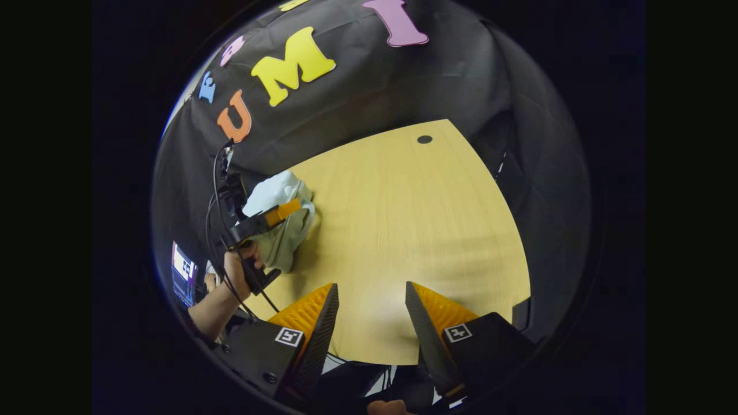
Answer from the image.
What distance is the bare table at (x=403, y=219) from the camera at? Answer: 15.2 inches
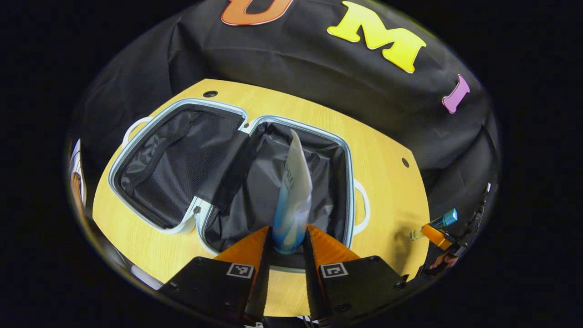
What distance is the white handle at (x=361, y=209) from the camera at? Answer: 12.4 inches
